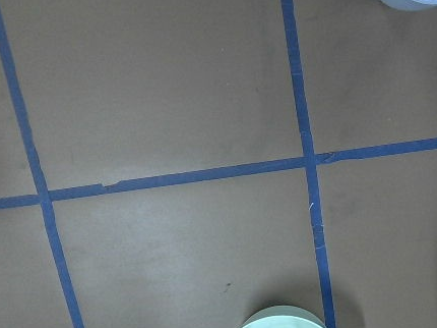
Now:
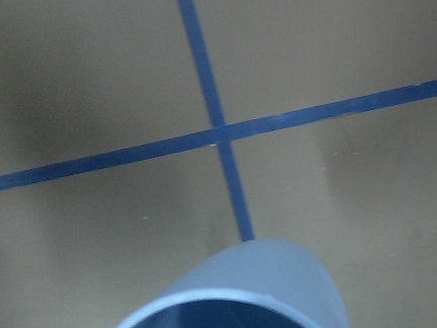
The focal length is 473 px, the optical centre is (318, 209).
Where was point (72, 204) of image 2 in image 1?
out of view
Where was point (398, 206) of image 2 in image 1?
out of view
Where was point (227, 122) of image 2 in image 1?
out of view
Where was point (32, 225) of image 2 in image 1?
out of view
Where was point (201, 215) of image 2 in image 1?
out of view
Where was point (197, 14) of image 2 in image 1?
out of view
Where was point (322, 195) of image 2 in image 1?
out of view
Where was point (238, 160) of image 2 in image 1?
out of view
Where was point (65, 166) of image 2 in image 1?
out of view
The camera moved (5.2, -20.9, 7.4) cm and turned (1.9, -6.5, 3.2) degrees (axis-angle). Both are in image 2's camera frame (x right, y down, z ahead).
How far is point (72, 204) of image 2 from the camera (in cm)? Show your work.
Same point in image 1: out of view, so can't triangulate
Depth: about 32.4 cm
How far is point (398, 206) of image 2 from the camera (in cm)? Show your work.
Same point in image 1: out of view, so can't triangulate
Depth: about 31.1 cm
